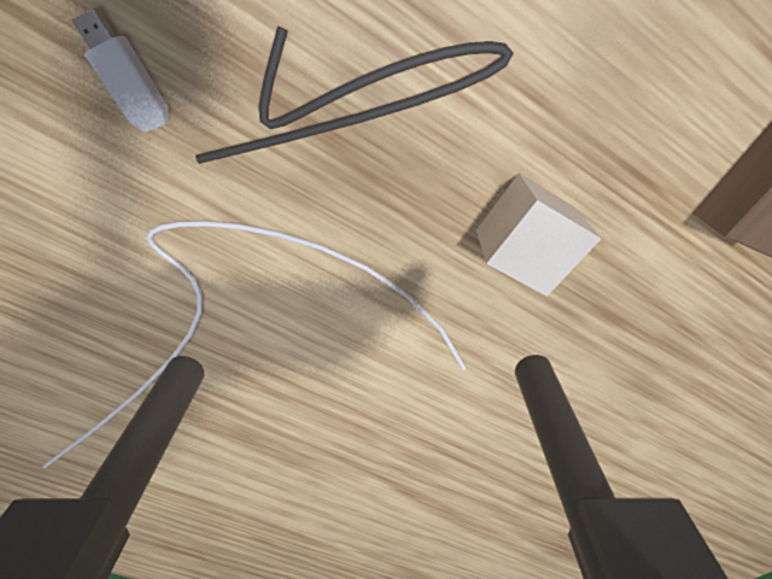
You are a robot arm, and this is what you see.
- What's the offset between my fingertips and the cube at pixel (534, 235), per axis of my own frame?
- right 7.6 centimetres, up 1.6 centimetres and forward 7.2 centimetres
- What's the offset between my fingertips and the USB stick, per axis of my own frame?
- left 10.8 centimetres, up 7.9 centimetres and forward 10.3 centimetres
- What's the offset between my fingertips and pixel (53, 93), per axis of my own frame?
- left 15.0 centimetres, up 6.9 centimetres and forward 11.5 centimetres
- What's the offset between my fingertips and pixel (288, 34), per axis of my own frame?
- left 3.4 centimetres, up 9.4 centimetres and forward 11.0 centimetres
